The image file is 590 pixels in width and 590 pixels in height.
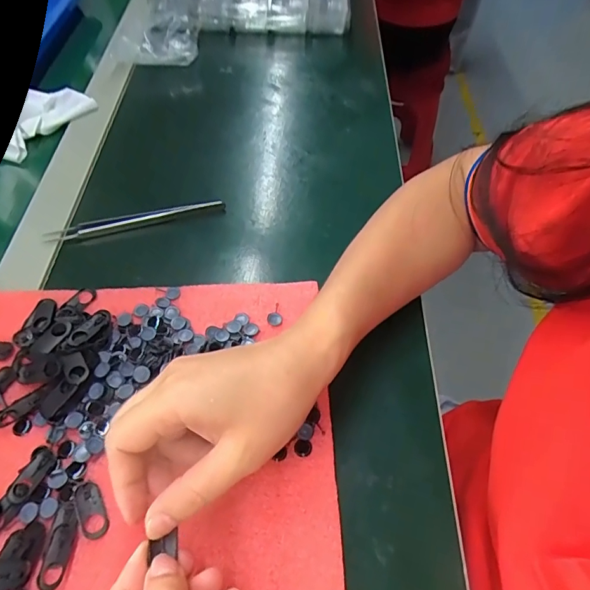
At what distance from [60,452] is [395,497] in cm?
20.8

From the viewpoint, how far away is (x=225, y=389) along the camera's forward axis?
0.212m

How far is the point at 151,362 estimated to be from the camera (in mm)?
295

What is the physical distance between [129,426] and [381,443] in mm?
160

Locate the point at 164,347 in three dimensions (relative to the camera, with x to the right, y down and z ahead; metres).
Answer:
(-0.091, 0.036, 0.303)

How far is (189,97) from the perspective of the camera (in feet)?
1.660

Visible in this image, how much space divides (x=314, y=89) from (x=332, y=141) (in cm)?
9.8

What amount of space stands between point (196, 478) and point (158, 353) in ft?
0.369

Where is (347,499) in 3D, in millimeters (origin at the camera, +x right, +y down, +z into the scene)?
(32, 124, 264)

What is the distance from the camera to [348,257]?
30.0 centimetres

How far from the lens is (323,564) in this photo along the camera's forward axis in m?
0.240

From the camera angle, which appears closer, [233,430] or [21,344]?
[233,430]

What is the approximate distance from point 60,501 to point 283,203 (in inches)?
11.10

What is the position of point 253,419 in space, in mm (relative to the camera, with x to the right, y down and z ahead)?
(-21, 62, 216)

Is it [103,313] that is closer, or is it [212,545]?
[212,545]

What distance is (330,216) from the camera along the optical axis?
1.331 ft

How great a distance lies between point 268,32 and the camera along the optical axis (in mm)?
586

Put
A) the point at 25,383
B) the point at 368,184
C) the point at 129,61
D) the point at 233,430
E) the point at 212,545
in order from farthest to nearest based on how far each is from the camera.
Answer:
1. the point at 129,61
2. the point at 368,184
3. the point at 25,383
4. the point at 212,545
5. the point at 233,430

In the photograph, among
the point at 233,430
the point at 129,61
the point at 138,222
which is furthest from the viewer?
the point at 129,61

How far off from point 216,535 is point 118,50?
537 millimetres

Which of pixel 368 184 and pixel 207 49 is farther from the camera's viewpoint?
pixel 207 49

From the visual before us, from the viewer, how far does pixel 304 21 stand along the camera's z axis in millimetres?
574

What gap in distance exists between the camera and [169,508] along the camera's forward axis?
0.212 meters
